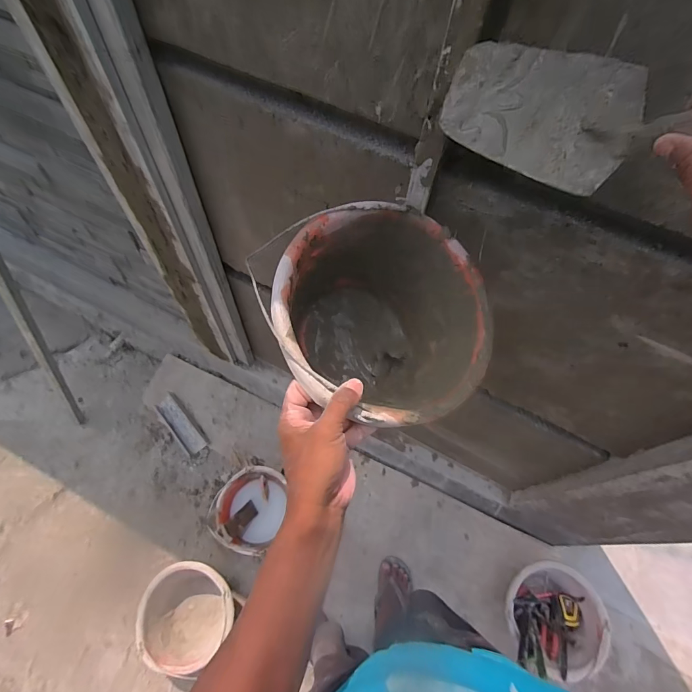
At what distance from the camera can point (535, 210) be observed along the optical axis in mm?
440

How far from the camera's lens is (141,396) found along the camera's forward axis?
1484 millimetres

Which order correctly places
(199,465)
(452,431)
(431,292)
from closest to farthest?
1. (431,292)
2. (452,431)
3. (199,465)

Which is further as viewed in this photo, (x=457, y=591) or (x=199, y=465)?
(x=199, y=465)

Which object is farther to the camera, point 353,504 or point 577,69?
point 353,504

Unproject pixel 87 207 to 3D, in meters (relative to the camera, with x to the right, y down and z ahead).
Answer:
(-0.686, -0.368, 1.021)

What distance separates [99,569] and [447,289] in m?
1.353

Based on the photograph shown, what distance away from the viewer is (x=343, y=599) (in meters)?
1.197

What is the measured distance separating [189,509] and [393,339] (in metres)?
1.101

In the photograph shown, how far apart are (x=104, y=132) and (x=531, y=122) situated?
644mm

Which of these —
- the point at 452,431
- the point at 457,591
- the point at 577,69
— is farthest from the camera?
the point at 457,591

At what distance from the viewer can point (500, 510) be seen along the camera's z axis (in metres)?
1.150

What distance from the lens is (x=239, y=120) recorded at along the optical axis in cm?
53.4

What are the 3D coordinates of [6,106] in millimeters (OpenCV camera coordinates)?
(-714, -503, 810)

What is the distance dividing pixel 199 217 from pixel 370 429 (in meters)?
0.570

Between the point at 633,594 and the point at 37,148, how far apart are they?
1990mm

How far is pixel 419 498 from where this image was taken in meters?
1.247

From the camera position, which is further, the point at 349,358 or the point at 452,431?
the point at 452,431

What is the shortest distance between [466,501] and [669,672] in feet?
2.287

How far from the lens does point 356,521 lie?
4.153ft

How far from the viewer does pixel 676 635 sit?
1116mm

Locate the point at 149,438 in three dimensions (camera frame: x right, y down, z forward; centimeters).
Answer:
(-70.2, 33.0, 137.5)

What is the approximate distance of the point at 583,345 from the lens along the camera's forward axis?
0.563m
